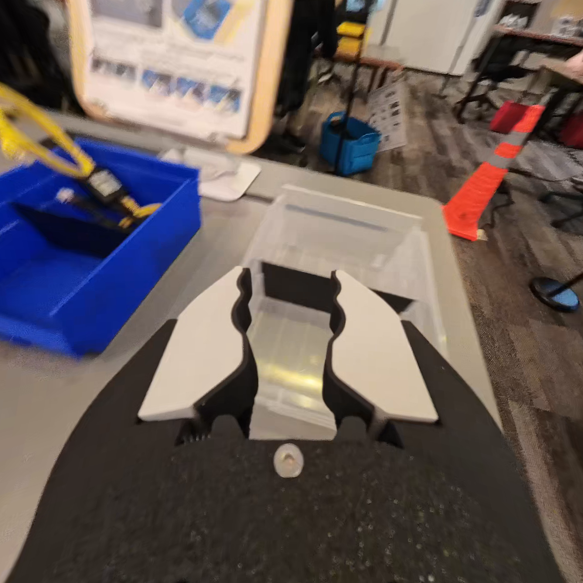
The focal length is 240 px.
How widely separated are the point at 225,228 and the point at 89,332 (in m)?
0.268

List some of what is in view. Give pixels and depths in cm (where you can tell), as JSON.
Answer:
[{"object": "orange cone", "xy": [485, 189], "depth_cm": 149.5}, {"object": "blue bin", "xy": [126, 284], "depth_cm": 29.2}, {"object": "clear box", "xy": [410, 252]}, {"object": "yellow cords", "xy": [38, 142]}]

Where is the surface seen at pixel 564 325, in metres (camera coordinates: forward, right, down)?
(1.292, 1.442, 0.180)

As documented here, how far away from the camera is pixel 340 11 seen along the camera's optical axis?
5.132 feet

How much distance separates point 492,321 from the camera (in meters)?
1.256

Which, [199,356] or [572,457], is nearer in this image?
[199,356]

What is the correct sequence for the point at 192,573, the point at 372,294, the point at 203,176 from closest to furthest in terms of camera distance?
the point at 192,573
the point at 372,294
the point at 203,176

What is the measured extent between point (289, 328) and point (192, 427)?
0.278m

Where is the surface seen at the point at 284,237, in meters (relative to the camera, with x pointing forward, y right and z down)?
(0.438, -0.012, -0.096)

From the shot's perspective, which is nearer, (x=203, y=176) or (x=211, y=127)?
(x=211, y=127)

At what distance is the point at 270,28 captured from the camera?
342 mm

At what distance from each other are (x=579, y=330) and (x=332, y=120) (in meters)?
2.126

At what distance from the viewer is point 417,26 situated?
157.70 inches

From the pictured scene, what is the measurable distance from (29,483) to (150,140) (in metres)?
0.705

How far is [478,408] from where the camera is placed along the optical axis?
0.063m

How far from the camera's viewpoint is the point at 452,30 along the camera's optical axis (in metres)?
3.975

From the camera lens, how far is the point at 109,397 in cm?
6.4

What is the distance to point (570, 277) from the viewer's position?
1536 mm
